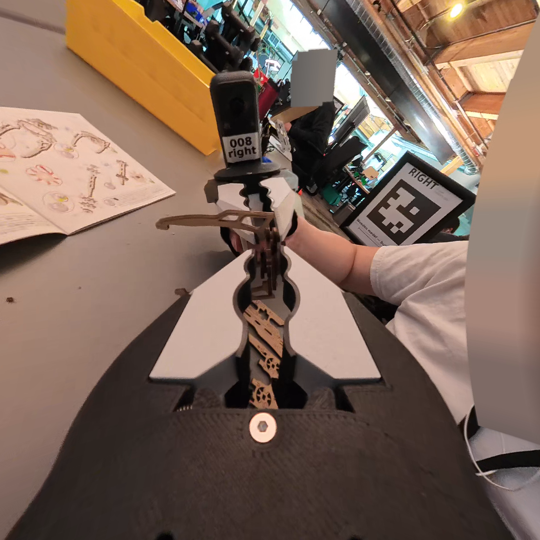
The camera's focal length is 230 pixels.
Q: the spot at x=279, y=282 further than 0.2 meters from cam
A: Yep.
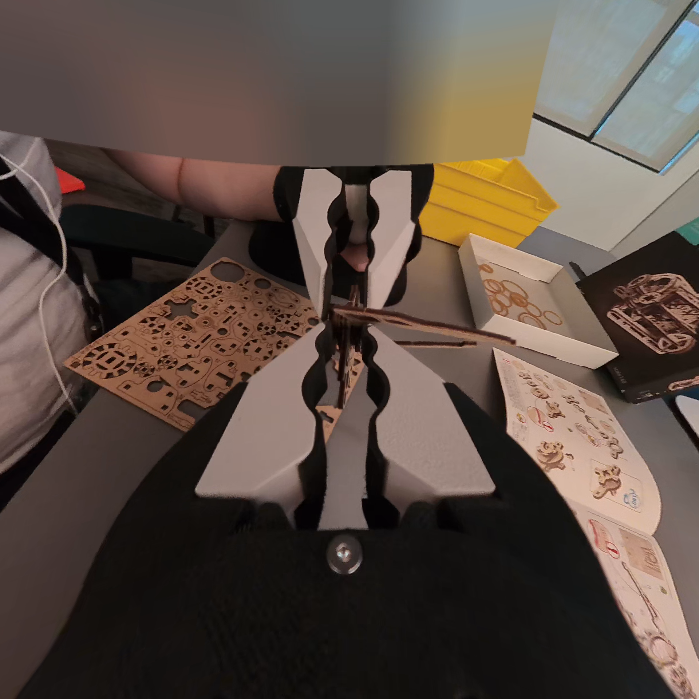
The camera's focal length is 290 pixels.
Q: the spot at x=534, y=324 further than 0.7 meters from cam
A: Nope.
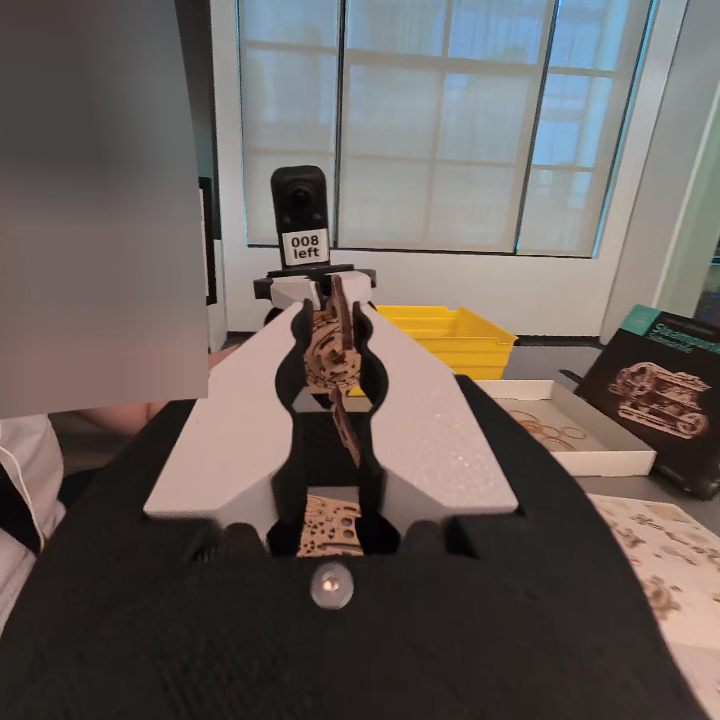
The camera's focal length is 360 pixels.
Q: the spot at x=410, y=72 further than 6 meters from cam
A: Nope.
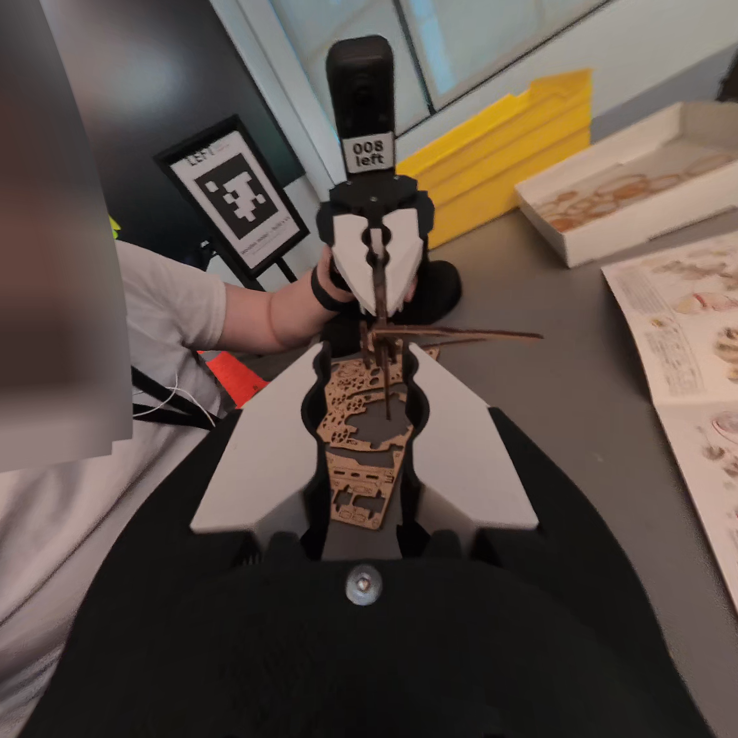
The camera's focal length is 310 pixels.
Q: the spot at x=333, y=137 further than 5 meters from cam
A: Nope.
